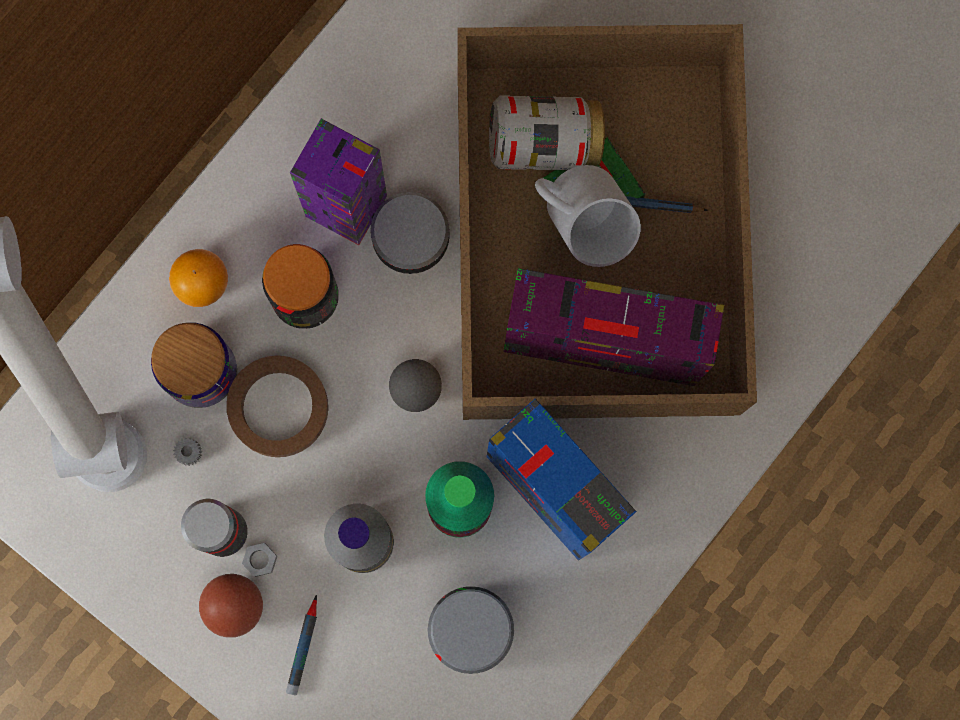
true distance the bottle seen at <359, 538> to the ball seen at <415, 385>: 22cm
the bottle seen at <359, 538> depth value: 184cm
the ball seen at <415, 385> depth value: 200cm
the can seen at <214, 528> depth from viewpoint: 190cm
